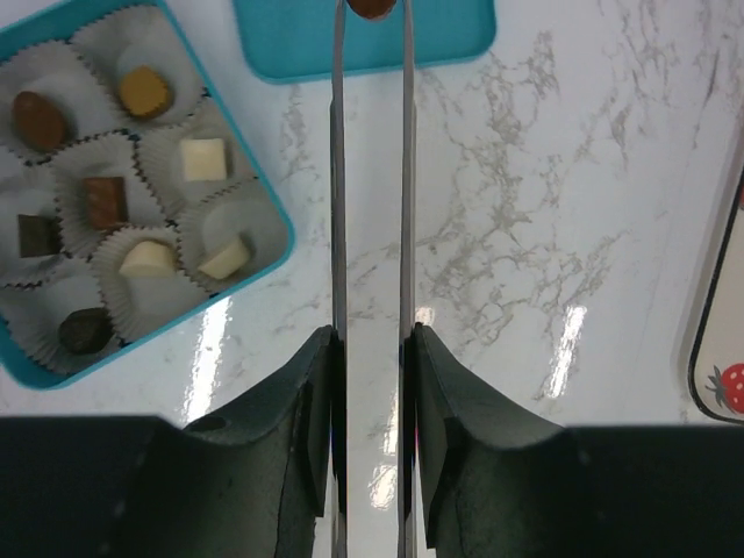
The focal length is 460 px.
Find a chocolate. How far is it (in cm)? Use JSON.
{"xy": [86, 331], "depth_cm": 29.9}
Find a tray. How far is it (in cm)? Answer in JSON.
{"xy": [285, 34], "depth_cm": 31.8}
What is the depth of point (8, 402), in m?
0.312
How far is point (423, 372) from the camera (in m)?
0.111
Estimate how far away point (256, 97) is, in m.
0.320
